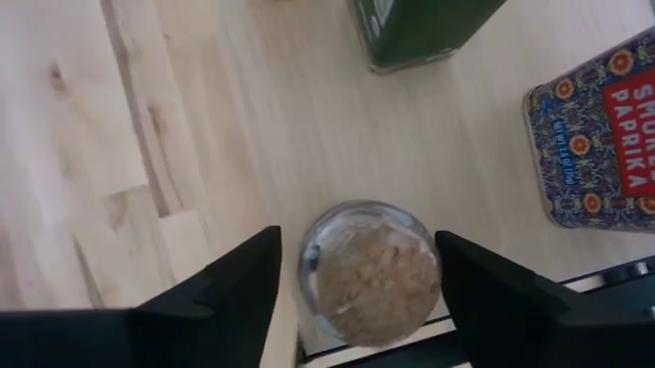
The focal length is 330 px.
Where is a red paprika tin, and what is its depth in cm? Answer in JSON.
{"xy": [600, 133], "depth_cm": 11.5}
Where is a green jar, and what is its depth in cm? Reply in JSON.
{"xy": [420, 30], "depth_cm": 11.2}
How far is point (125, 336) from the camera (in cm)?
3.5
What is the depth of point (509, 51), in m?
0.149
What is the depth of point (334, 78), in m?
0.143
